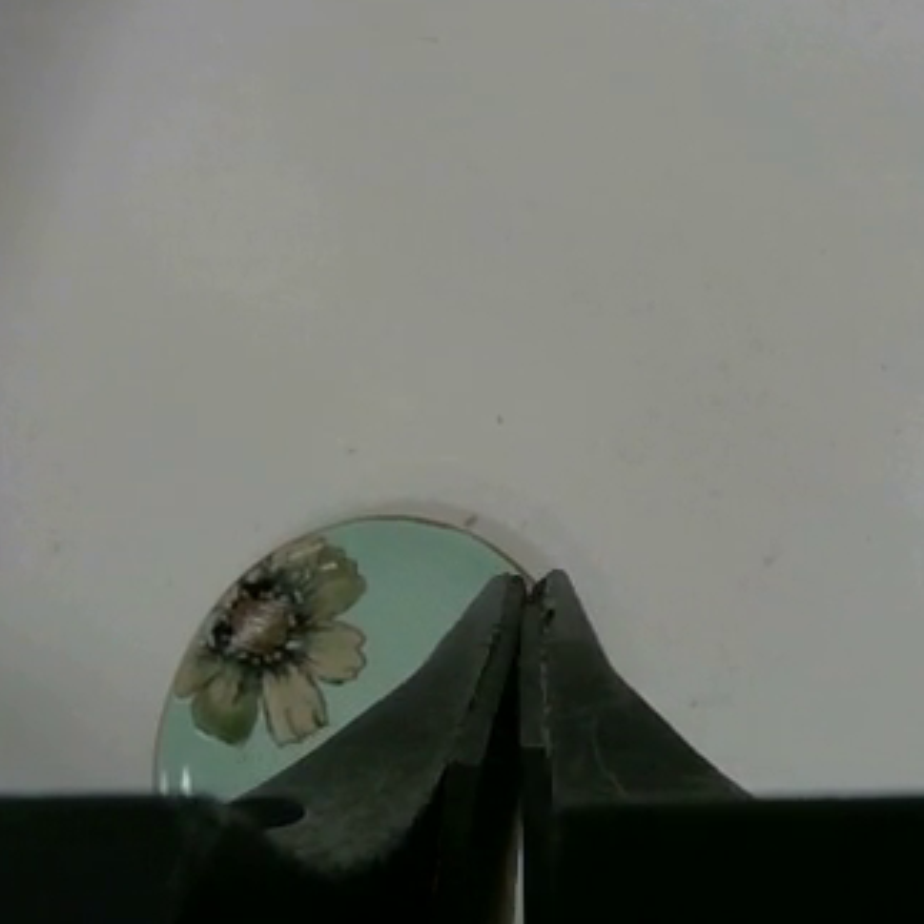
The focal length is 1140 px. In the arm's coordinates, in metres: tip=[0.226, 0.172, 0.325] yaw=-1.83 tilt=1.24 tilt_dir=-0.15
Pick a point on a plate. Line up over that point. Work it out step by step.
Plate: at (330, 622)
Where the gripper would land: (808, 757)
Offset right in the picture: about -0.195 m
Offset up in the picture: about 0.062 m
Picture right, in the arm's axes = (cos(yaw), sin(yaw)) = (cos(-1.83), sin(-1.83)) = (-0.256, -0.967)
Picture up, in the arm's axes = (-sin(yaw), cos(yaw)) = (0.967, -0.256)
Move = offset right * picture right + offset up * picture up = -0.195 * (-0.256, -0.967) + 0.062 * (0.967, -0.256) = (0.110, 0.173) m
Goal = tip + move = (0.226, 0.172) + (0.110, 0.173) = (0.336, 0.345) m
Distance to move = sqrt(0.110^2 + 0.173^2) = 0.205 m
Lined up to begin with (within 0.02 m)? 0.205 >= 0.02, so no
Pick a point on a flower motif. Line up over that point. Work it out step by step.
Flower motif: at (273, 645)
Where the gripper would land: (808, 757)
Offset right in the picture: about -0.222 m
Offset up in the picture: about 0.053 m
Picture right, in the arm's axes = (cos(yaw), sin(yaw)) = (cos(-1.83), sin(-1.83)) = (-0.256, -0.967)
Picture up, in the arm's axes = (-sin(yaw), cos(yaw)) = (0.967, -0.256)
Move = offset right * picture right + offset up * picture up = -0.222 * (-0.256, -0.967) + 0.053 * (0.967, -0.256) = (0.108, 0.201) m
Goal = tip + move = (0.226, 0.172) + (0.108, 0.201) = (0.334, 0.373) m
Distance to move = sqrt(0.108^2 + 0.201^2) = 0.228 m
Lined up to begin with (within 0.02 m)? 0.228 >= 0.02, so no
